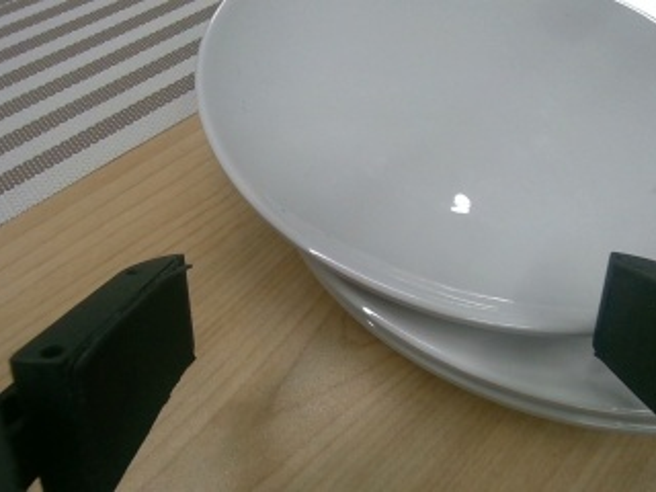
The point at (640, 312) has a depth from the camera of 0.07 metres.
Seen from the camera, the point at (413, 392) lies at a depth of 0.12 metres.
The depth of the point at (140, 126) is 0.19 metres.
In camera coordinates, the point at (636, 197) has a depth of 0.13 metres.
